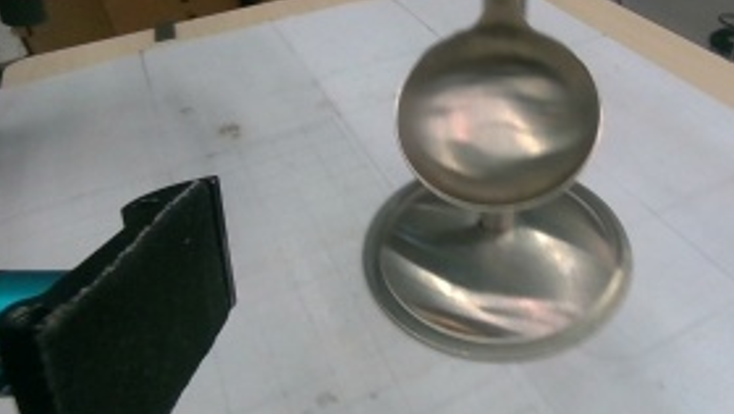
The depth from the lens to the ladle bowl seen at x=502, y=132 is 10in.
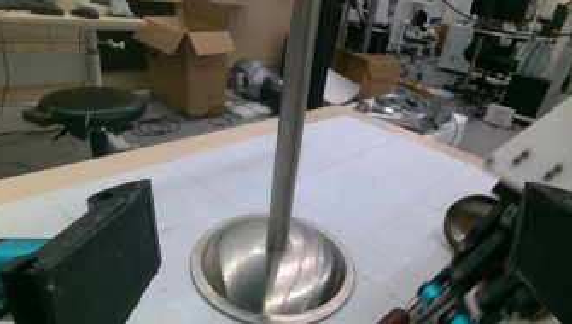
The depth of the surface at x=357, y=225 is 16in.
